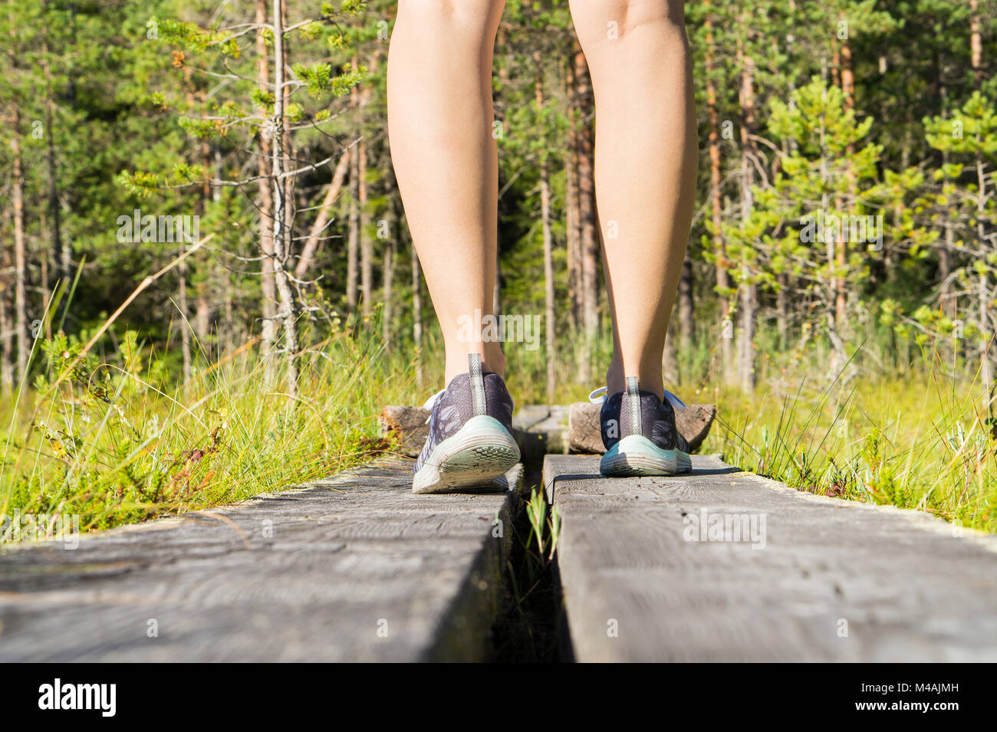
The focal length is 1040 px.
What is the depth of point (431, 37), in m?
0.857
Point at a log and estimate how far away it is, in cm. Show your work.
Pixel: (593, 438)
Edge pixels: (567, 429), (711, 423)
Apparent size = sqrt((711 - 567)**2 + (429 - 423)**2) = 144 px
Physical size ~ 18.0 cm
Depth = focal length * physical size / apparent size = 1040 * 18.0 / 144 = 130.0 cm
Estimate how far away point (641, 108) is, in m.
0.885
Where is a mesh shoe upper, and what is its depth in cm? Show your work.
Pixel: (465, 409)
Edge pixels: (416, 460), (505, 382)
Apparent size = sqrt((505 - 416)**2 + (460 - 382)**2) = 118 px
Physical size ~ 9.5 cm
Depth = focal length * physical size / apparent size = 1040 * 9.5 / 118 = 83.7 cm
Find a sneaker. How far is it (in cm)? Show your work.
Pixel: (468, 434)
Edge pixels: (449, 492), (479, 355)
Apparent size = sqrt((479 - 449)**2 + (492 - 355)**2) = 140 px
Physical size ~ 11.2 cm
Depth = focal length * physical size / apparent size = 1040 * 11.2 / 140 = 83.2 cm
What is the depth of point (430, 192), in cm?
84.2
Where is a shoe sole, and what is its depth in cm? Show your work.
Pixel: (469, 459)
Edge pixels: (412, 488), (514, 439)
Apparent size = sqrt((514 - 412)**2 + (488 - 439)**2) = 113 px
Physical size ~ 8.7 cm
Depth = focal length * physical size / apparent size = 1040 * 8.7 / 113 = 80.1 cm
